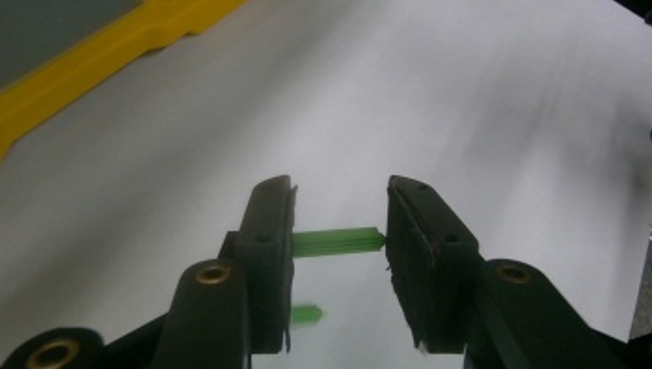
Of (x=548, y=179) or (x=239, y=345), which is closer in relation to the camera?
(x=239, y=345)

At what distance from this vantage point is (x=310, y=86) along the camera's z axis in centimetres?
22.9

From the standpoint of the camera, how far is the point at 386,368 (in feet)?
0.572

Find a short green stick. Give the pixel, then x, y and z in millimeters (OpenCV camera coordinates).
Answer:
(336, 241), at (2, 13, 94)

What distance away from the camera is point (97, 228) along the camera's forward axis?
0.163 metres

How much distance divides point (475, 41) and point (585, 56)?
0.094 m

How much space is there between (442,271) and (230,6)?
20.8 cm

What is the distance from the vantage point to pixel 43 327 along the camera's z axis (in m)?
0.142

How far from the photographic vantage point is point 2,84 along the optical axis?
14.9 centimetres

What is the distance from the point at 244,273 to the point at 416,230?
3.5 centimetres

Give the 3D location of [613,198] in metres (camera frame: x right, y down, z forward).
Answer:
(0.175, 0.008, 0.255)

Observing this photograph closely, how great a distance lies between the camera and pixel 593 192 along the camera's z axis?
0.253m

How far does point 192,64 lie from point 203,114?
32 millimetres

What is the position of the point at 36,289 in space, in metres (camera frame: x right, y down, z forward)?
(-0.111, 0.040, 0.146)

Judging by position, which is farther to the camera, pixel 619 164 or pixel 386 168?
pixel 619 164

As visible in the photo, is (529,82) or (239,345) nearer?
(239,345)

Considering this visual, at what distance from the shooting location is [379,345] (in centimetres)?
17.8

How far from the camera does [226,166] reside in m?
0.192
